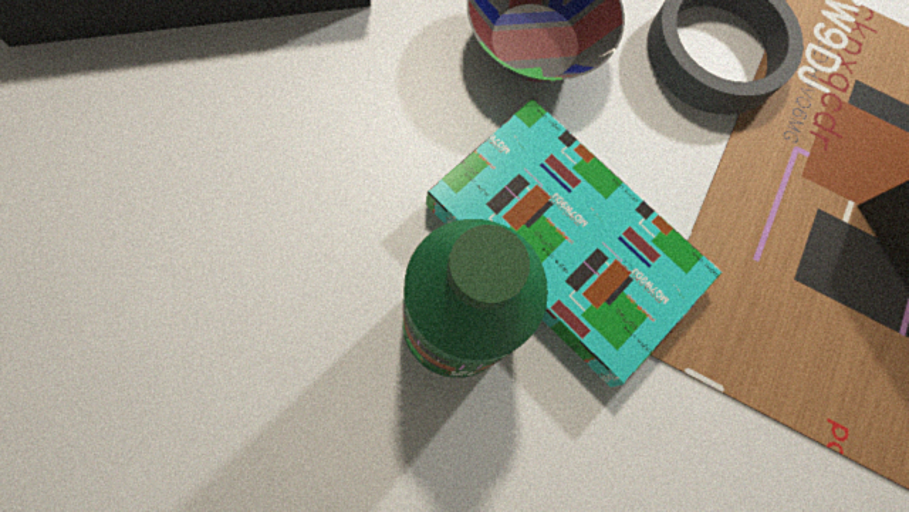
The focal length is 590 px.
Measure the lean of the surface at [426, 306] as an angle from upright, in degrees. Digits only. 36
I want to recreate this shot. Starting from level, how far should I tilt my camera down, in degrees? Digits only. 73
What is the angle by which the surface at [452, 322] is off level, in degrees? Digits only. 54
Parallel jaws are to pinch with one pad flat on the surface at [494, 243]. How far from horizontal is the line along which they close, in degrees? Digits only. 90
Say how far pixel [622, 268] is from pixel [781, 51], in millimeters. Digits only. 197
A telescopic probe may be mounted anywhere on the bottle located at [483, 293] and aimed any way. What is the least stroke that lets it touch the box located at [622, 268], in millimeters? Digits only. 5
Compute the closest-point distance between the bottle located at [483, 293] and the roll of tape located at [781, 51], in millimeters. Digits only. 181
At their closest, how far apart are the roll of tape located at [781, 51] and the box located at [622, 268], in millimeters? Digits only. 86
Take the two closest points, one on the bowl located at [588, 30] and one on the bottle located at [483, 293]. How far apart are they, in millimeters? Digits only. 114
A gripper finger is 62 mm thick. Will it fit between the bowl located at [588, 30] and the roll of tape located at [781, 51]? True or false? False
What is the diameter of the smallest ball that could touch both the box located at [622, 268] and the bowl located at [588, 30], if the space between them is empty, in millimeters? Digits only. 11
